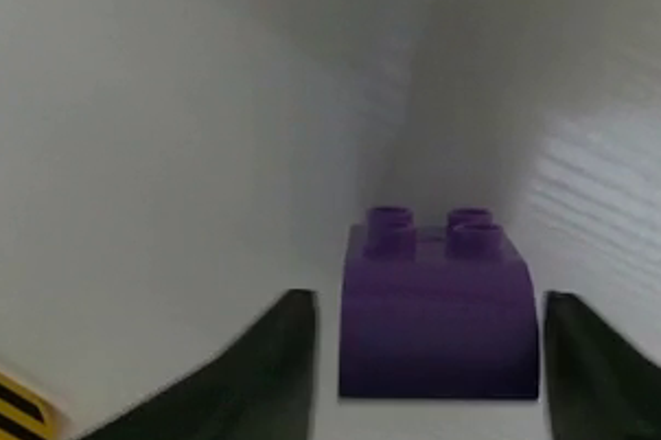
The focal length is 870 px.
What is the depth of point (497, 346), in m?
0.14
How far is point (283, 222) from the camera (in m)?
0.20
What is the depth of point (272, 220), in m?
0.20
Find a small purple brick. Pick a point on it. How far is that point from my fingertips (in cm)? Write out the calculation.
Where the fingertips would meet: at (428, 311), depth ~ 14.9 cm
Small purple brick: at (436, 296), depth ~ 14.0 cm
Forward = object depth - fingertip depth = 14.0 - 14.9 = -0.9 cm
Right of the fingertips ~ 0.1 cm
Down from the fingertips ~ -0.4 cm
Distance = sqrt(forward**2 + right**2 + down**2) = sqrt((-0.9)**2 + 0.1**2 + (-0.4)**2) = 1.0 cm
